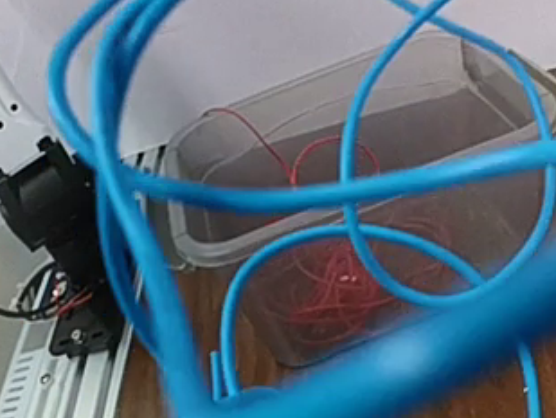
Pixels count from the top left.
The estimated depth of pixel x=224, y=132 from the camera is 0.46 m.
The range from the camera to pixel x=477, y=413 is 0.34 m.
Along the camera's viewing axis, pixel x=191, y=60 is 0.67 m out.
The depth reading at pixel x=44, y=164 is 0.47 m.
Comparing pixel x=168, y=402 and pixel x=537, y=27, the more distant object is pixel x=537, y=27.
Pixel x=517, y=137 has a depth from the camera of 0.32 m.
